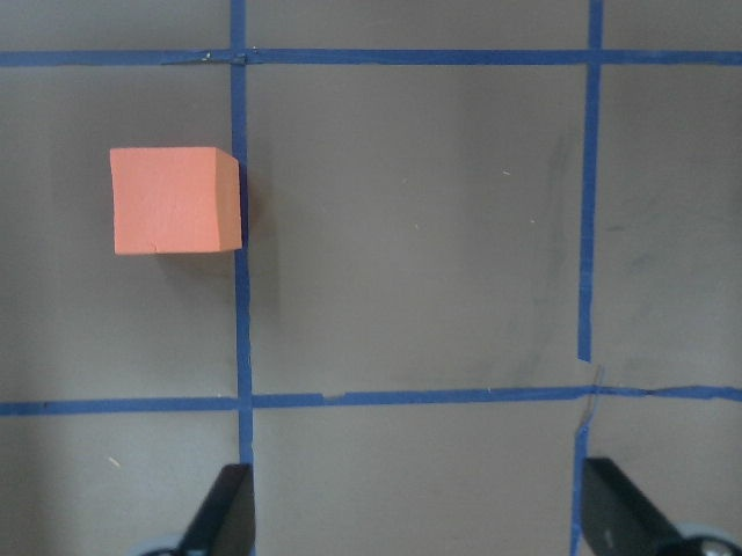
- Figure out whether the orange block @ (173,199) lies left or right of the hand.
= left
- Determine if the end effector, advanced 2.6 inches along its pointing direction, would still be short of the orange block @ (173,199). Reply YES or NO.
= YES
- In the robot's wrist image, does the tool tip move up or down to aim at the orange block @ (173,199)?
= up
